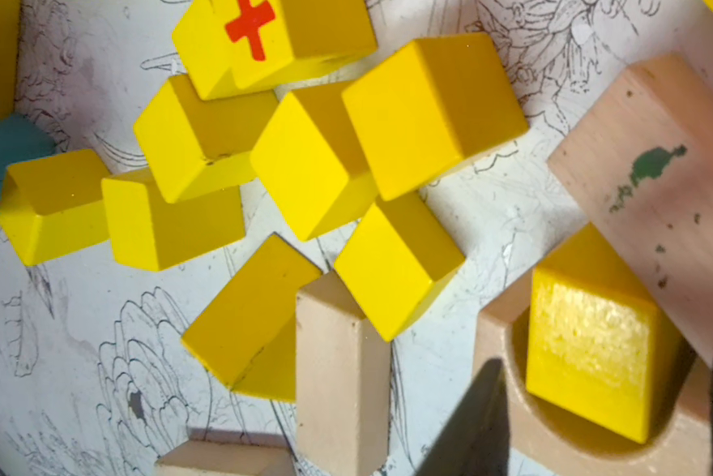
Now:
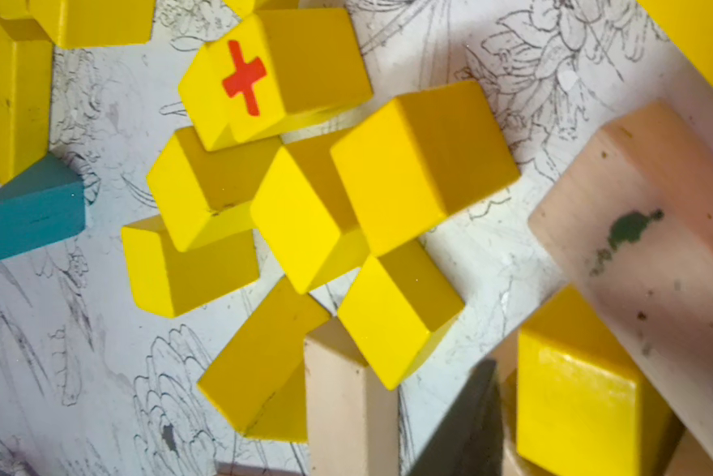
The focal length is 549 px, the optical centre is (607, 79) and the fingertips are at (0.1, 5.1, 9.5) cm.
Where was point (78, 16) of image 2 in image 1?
out of view
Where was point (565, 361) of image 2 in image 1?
[579, 296]
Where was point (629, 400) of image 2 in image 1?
[642, 331]
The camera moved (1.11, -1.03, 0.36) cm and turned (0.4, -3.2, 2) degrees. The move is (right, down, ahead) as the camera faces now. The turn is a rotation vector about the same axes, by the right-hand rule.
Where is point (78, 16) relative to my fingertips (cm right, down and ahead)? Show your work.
Same point in image 1: out of view, so can't triangulate
Depth ≈ 21.1 cm
Right of the camera ≈ -20.4 cm
Down from the camera ≈ -2.2 cm
Offset = (right, down, depth) − fingertips = (-20.4, -2.2, 21.1) − (0.1, 5.1, 9.5) = (-20.5, -7.3, 11.6) cm
Between the fingers? no
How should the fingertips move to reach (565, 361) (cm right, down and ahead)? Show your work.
Same point in image 1: (579, 296)
Lens distortion: small
With the camera's turn undone = (579, 296) rotated by (-0.4, 3.2, -2) degrees = (617, 301)
Parallax in y = 301 − 361 = -60 px
Pixels from centre = 301 − 79 = 222 px
Depth = (focal length × move down − pixels from centre × move ahead) ÷ parallax = (549 × (-1.03) − 222 × 0.36) ÷ (-60) = (-565.47 − 79.92) ÷ (-60) = -645.39 ÷ (-60) = 10.8 cm
Right of the camera ≈ -0.8 cm
Down from the camera ≈ 5.2 cm
Offset = (right, down, depth) − fingertips = (-0.8, 5.2, 10.8) − (0.1, 5.1, 9.5) = (-0.9, 0.1, 1.3) cm
Between the fingers? maybe
